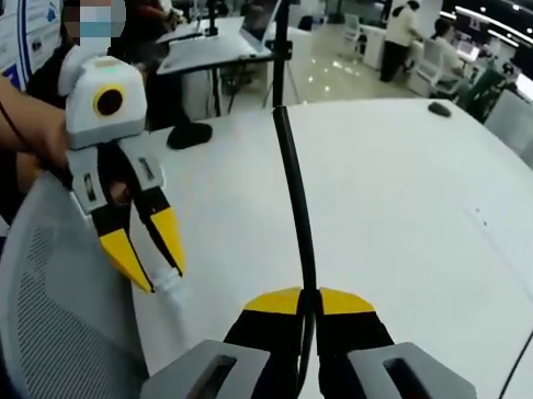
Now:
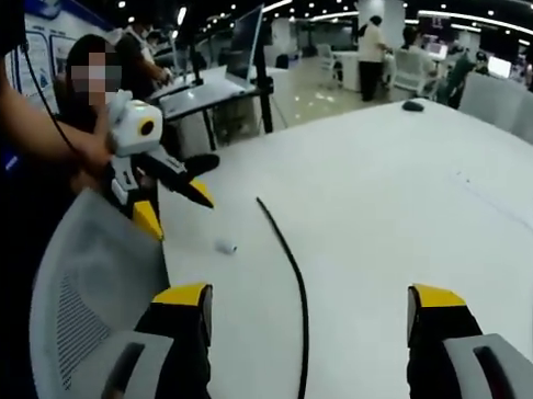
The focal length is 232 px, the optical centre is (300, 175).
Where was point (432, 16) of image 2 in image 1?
[470, 17]
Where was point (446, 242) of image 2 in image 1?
[447, 296]
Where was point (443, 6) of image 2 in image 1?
[482, 8]
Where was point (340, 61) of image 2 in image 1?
[365, 35]
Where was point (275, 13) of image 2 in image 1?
out of view
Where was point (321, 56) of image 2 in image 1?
[347, 26]
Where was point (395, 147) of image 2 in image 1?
[415, 156]
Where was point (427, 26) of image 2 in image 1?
[463, 24]
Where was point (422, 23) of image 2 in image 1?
[459, 20]
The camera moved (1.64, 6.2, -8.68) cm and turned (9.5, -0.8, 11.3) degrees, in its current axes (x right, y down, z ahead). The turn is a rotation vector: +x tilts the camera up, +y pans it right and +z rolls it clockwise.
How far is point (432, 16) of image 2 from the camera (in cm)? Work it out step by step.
Match in image 1: (470, 17)
Lens distortion: too large to triangulate
Estimated depth ≈ 243.0 cm
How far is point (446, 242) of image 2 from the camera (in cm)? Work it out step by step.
Match in image 1: (447, 296)
Lens distortion: too large to triangulate
Estimated depth ≈ 30.9 cm
